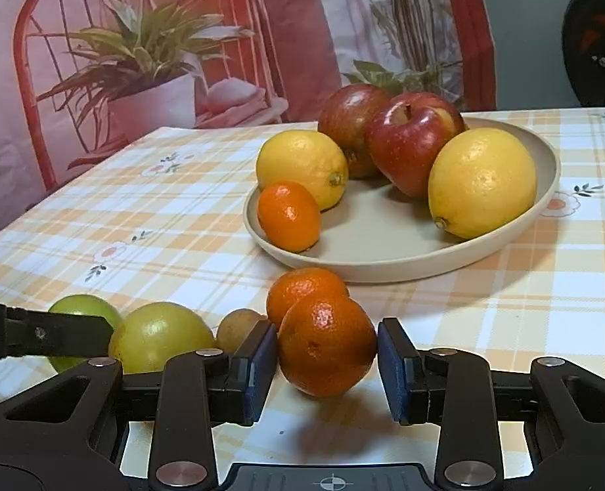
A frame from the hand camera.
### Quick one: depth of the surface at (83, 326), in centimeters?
19.3 centimeters.

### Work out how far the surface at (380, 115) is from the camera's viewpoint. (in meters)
0.295 meters.

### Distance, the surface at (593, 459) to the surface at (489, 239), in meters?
0.165 meters.

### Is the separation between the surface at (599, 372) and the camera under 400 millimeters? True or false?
True.

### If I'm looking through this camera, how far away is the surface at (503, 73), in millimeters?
1359 millimeters.

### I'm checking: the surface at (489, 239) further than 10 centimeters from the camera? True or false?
True.

